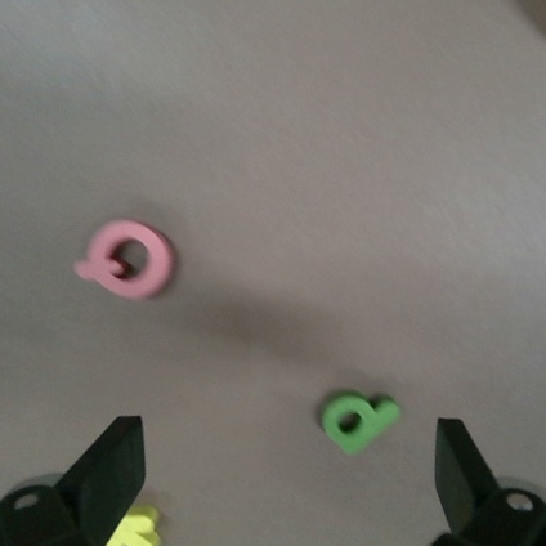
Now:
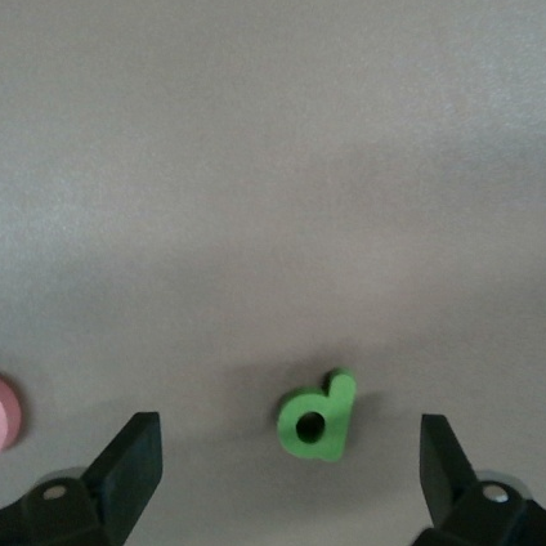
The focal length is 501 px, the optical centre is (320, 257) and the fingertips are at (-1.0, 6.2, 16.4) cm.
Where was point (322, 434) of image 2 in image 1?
[358, 430]
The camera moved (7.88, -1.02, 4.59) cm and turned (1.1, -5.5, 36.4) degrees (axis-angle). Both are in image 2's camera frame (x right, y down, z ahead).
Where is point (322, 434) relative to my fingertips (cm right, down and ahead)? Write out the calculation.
Match in image 1: (358, 430)
Lens distortion: small
Corrected for the turn = (358, 430) rotated by (-1.1, 5.5, -36.4) degrees = (506, 371)
Parallax in x = 506 - 322 = 184 px
Pixels from centre = 506 - 320 = 186 px
Depth = (focal length · move right - pixels from centre · move ahead) / parallax = (501 · 7.88 - 186 · 4.59) / 184 = (3947.88 - 853.74) / 184 = 3094.14 / 184 = 16.8 cm
Right of the camera = (x - centre x) · depth / focal length = (322 - 320) · 16.8 / 501 = 0.1 cm
Down from the camera = (y - centre y) · depth / focal length = (434 - 257) · 16.8 / 501 = 5.9 cm
From the fingertips = (right, down, depth) - fingertips = (0.1, 5.9, 16.8) - (-1.0, 6.2, 16.4) = (1.1, -0.3, 0.4) cm
If I closed now, would that point be between the fingertips? yes
